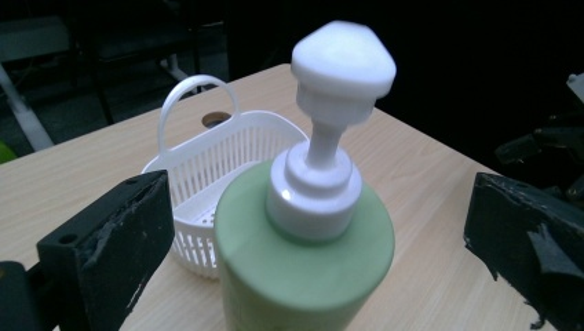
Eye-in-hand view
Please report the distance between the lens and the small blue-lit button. Not in frame
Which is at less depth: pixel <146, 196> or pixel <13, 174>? Pixel <146, 196>
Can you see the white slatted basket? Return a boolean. True
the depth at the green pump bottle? 11.4 centimeters
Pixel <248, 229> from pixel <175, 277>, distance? 20.9 centimeters
